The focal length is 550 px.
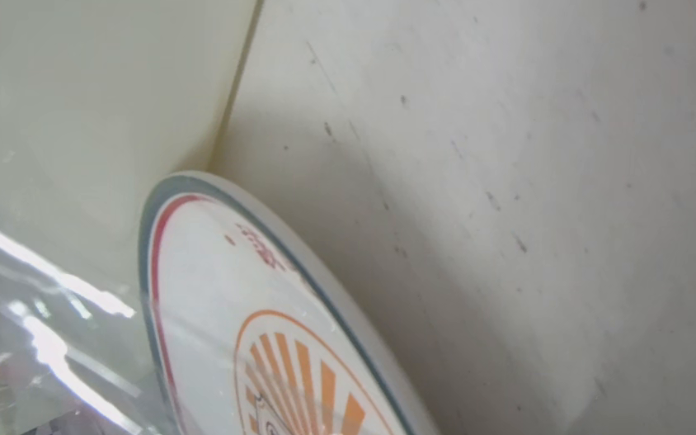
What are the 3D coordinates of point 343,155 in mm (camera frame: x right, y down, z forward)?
(0, -12, 116)

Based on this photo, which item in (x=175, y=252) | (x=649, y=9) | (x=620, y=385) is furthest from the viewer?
(x=175, y=252)

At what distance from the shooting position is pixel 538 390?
92 mm

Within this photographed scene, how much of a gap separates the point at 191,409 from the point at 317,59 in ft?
0.487

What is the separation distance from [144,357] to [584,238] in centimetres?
18.1

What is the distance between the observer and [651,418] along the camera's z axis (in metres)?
0.075

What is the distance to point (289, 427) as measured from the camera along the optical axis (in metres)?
0.163

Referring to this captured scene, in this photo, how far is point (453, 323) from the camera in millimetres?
106

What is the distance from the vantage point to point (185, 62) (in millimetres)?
144

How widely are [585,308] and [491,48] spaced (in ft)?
0.128

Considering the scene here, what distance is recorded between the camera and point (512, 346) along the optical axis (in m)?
0.094

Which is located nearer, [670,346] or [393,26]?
[670,346]

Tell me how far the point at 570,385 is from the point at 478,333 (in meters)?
0.020

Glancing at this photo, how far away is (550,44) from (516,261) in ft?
0.110

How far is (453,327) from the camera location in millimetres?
106

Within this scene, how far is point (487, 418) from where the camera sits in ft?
0.350

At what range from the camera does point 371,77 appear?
10.0 centimetres

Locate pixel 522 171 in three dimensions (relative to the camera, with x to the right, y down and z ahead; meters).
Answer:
(0.026, -0.006, 0.080)

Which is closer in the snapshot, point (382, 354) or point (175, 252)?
point (382, 354)

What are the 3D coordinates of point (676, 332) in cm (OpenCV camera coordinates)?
(4.4, 1.5, 6.8)

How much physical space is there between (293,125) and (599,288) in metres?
0.075

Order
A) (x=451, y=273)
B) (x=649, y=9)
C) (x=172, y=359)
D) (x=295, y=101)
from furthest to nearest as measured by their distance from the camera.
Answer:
1. (x=172, y=359)
2. (x=295, y=101)
3. (x=451, y=273)
4. (x=649, y=9)

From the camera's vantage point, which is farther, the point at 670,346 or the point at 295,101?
the point at 295,101
